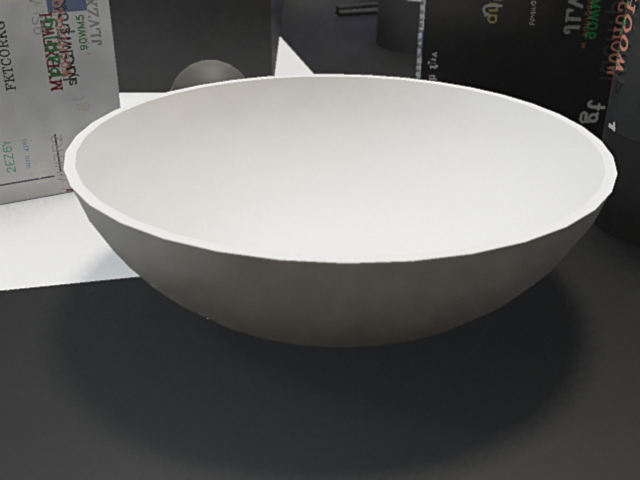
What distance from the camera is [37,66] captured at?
0.299 m

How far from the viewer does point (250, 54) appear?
464 millimetres

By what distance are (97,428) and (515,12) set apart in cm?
27.6

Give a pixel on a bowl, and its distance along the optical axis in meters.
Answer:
[339,200], 0.298 meters

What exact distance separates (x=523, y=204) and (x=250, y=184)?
0.344 ft

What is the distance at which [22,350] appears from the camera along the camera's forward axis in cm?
22.0

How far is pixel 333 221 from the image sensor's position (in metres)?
0.291

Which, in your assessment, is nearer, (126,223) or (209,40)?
(126,223)

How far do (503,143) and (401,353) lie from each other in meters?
0.100

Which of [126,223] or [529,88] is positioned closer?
[126,223]

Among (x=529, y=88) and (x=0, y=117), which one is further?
(x=529, y=88)

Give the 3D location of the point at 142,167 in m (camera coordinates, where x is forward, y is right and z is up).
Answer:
(0.263, -0.063, 0.026)

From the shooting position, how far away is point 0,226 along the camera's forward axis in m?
0.295

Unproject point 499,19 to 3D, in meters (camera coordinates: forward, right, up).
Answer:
(0.361, 0.087, 0.107)

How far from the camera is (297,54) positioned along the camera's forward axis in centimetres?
57.8

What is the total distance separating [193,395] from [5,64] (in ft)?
0.555

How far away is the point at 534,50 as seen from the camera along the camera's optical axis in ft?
1.196

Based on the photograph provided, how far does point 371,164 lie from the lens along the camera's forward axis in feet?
0.996
